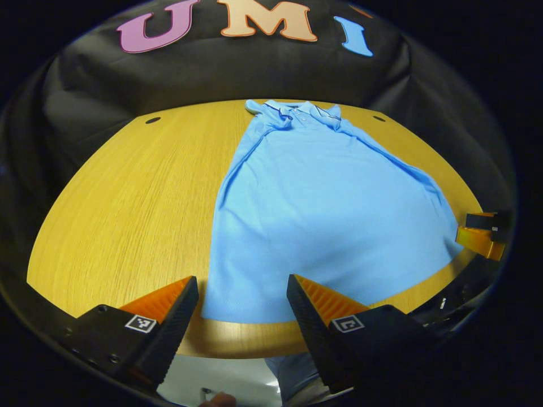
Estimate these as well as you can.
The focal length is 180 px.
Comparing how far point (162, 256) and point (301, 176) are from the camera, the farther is point (301, 176).
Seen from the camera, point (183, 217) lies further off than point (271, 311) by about 6 cm.
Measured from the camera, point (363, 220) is 20 cm away.
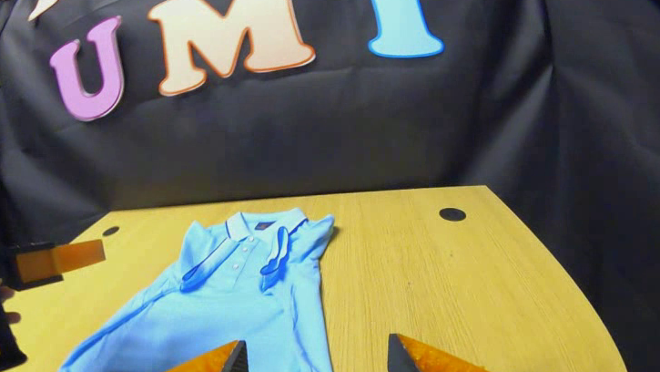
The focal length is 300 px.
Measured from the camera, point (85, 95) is 50 cm away.
